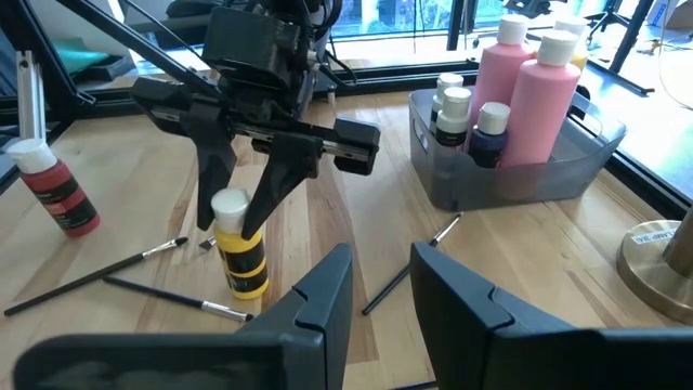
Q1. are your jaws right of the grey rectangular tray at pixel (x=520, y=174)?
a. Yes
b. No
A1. b

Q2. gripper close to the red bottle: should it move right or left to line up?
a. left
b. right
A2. a

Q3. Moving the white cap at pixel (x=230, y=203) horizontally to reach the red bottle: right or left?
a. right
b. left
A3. b

